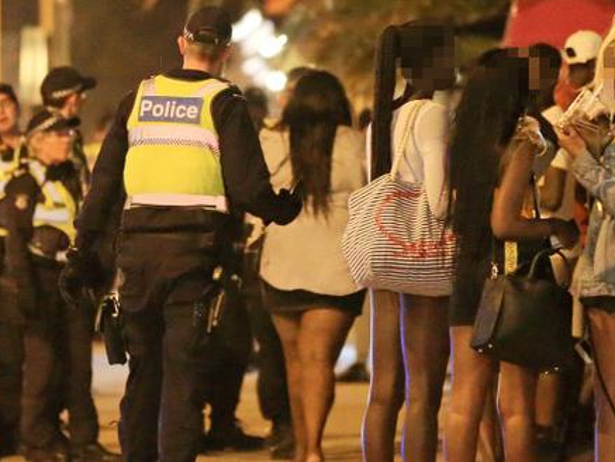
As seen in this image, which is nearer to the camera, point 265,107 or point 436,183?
point 436,183

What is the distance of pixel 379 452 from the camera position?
16278mm

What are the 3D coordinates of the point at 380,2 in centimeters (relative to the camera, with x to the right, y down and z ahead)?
(60, -187, 3472)

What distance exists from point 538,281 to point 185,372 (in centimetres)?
161

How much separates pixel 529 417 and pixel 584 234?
3494 millimetres

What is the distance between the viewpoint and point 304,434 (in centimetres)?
1984

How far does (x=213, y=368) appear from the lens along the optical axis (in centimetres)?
2222

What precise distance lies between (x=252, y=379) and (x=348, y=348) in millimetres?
3088

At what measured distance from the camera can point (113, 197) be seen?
16.6 metres

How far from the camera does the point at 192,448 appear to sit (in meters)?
16.1

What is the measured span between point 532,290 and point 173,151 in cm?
172

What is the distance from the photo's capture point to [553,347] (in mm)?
15100

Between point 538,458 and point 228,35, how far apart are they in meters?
3.81

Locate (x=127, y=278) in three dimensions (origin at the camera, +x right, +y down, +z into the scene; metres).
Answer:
(-0.69, 0.18, 16.23)

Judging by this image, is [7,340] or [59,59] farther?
[59,59]

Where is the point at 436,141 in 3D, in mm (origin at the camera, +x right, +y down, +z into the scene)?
(482, -333, 15808)

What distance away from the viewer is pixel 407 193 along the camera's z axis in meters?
15.9

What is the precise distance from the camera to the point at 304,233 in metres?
19.8

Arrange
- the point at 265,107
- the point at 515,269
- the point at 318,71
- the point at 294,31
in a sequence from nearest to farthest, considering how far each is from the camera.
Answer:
the point at 515,269 → the point at 318,71 → the point at 265,107 → the point at 294,31

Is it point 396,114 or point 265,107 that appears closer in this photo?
point 396,114

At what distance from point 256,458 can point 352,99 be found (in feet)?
46.9

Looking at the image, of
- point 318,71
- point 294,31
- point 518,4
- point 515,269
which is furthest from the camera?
point 294,31

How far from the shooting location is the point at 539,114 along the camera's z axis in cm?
1626
